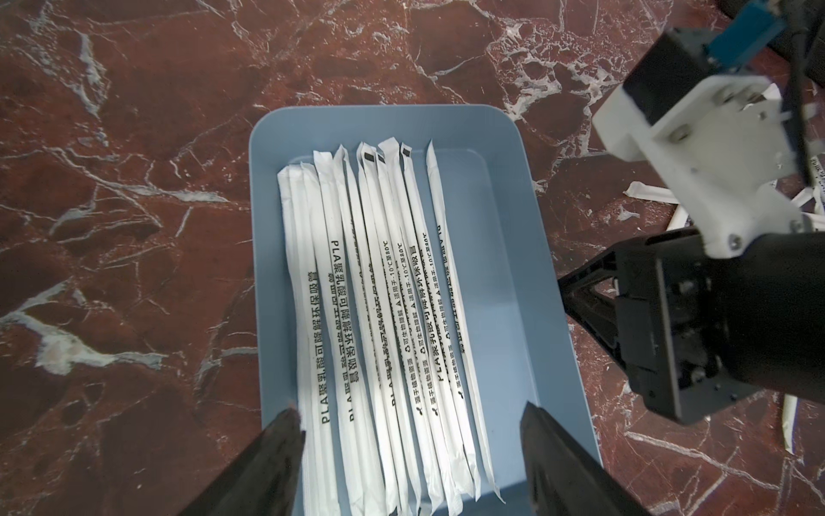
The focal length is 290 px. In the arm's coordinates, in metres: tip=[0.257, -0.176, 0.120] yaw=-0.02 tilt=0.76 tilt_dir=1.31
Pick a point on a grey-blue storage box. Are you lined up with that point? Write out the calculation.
Grey-blue storage box: pixel (517, 321)
Where the gripper would land if it went straight down: (379, 380)
Error right in the picture ≈ 0.103 m
Error up in the picture ≈ 0.036 m
Picture right, in the arm's axes = (cos(yaw), sin(yaw)) = (cos(-0.02), sin(-0.02)) = (1.000, -0.020)
Picture up, in the arm's axes = (-sin(yaw), cos(yaw)) = (0.020, 1.000)
Move = error right × picture right + error up × picture up = 0.103 × (1.000, -0.020) + 0.036 × (0.020, 1.000) = (0.104, 0.034) m
Target = tip + move = (0.257, -0.176) + (0.104, 0.034) = (0.361, -0.142) m
Length of the move = √(0.104² + 0.034²) = 0.109 m
Lined up (within 0.02 m)? 0.109 ≥ 0.02, so no
